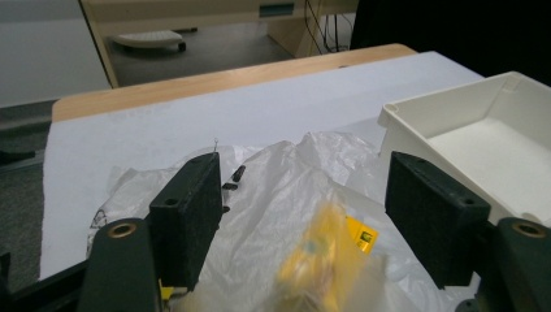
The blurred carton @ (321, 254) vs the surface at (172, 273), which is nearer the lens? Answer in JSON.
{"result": "surface at (172, 273)"}
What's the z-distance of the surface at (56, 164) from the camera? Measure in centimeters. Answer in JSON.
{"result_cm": 33}
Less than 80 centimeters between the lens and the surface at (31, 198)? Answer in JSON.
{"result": false}
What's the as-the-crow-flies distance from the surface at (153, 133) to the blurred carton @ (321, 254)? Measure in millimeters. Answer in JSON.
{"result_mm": 310}
